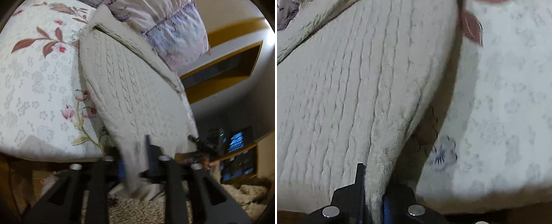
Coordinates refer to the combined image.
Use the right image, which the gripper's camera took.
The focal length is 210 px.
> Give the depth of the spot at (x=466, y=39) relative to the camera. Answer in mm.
141 mm
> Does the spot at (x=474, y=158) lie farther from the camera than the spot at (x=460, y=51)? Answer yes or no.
No
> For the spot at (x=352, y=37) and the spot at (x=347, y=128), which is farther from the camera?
The spot at (x=352, y=37)
